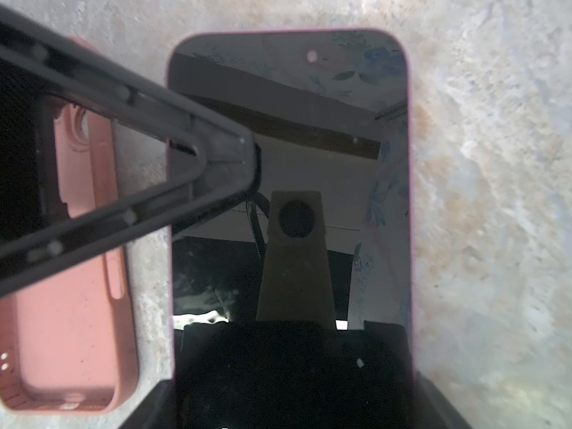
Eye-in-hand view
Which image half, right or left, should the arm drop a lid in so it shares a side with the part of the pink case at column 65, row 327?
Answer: left
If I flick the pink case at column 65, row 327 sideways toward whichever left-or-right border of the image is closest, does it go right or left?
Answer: left
